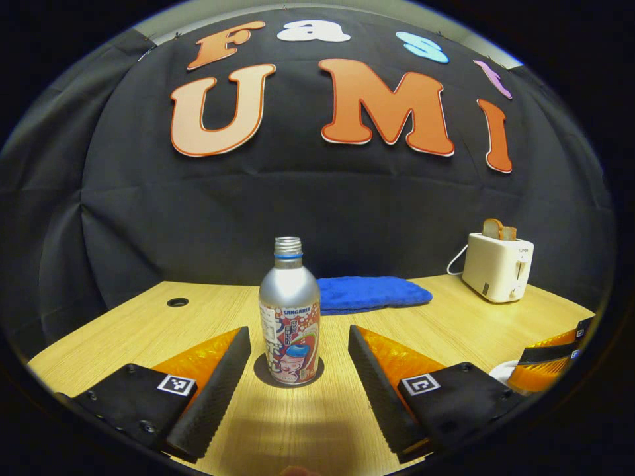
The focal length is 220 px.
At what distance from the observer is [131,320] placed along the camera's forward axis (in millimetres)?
266

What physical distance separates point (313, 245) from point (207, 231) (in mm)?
258

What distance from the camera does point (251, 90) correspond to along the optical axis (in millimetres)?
374

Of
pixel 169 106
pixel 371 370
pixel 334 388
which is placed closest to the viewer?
pixel 371 370

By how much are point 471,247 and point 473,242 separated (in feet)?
0.07

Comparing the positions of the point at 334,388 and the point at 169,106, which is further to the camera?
the point at 169,106

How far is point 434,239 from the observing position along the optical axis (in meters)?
0.52

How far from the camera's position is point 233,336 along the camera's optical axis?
126 millimetres

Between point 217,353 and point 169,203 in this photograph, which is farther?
point 169,203

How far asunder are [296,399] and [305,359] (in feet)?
0.21

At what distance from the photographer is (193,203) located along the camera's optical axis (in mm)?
430

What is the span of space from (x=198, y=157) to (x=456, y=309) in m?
0.69

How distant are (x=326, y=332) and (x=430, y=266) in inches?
15.34

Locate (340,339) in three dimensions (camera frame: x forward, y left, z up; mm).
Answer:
(298, -41, -181)

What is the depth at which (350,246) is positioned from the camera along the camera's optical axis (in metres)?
0.50

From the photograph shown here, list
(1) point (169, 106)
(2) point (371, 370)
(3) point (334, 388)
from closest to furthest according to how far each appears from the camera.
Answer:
(2) point (371, 370), (3) point (334, 388), (1) point (169, 106)

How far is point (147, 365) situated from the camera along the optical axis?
0.548 ft

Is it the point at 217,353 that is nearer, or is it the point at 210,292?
the point at 217,353

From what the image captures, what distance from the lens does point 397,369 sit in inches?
3.53

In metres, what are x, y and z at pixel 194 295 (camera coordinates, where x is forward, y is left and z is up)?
(0.424, 0.290, -0.155)

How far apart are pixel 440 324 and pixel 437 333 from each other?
3.5 centimetres

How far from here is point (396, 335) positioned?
292mm

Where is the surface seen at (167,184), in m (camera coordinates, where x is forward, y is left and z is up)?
(0.405, 0.359, 0.151)
